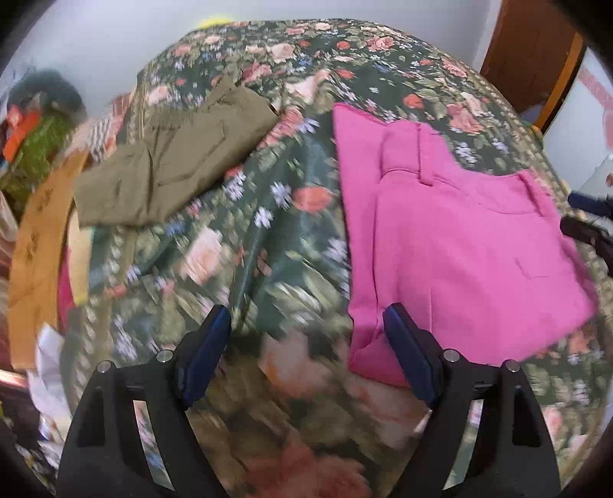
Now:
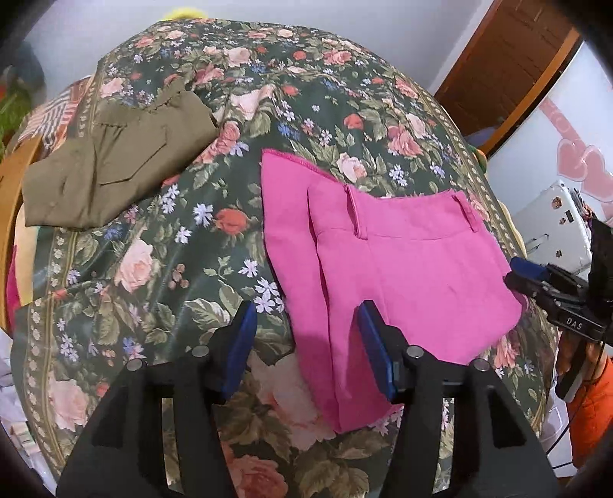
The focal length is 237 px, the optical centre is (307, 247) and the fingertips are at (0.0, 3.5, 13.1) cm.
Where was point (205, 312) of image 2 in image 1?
[290, 299]
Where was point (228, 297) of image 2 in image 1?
[314, 281]
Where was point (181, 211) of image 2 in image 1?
[253, 195]
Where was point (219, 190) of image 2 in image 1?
[294, 170]
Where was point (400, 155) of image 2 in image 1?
[464, 133]
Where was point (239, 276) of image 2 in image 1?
[324, 258]
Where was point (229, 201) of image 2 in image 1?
[306, 180]
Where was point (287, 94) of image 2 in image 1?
[343, 77]
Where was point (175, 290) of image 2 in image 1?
[257, 278]
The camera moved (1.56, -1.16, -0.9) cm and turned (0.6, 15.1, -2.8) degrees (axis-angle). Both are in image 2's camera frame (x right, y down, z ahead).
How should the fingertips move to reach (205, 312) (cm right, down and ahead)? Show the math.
Same point in image 1: (290, 299)
Lens distortion: too large to triangulate
Depth by eye: about 12.6 cm
Right of the camera: about -6.0 cm
Down from the camera: about 3.8 cm
Offset = (right, down, depth) - fingertips = (-6.0, 3.8, 12.6) - (0.0, 3.5, 13.1) = (-6.0, 0.3, -0.5) cm
Would the fingertips close on that exact spot? no
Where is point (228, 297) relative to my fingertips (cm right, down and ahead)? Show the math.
Same point in image 1: (314, 281)
Lens distortion: too large to triangulate
Depth by eye: about 13.5 cm
Right of the camera: about -4.8 cm
Down from the camera: about 3.0 cm
Offset = (right, down, depth) - fingertips = (-4.8, 3.0, 13.5) - (0.0, 3.5, 13.1) = (-4.8, -0.5, 0.4) cm
Would the fingertips close on that exact spot? maybe
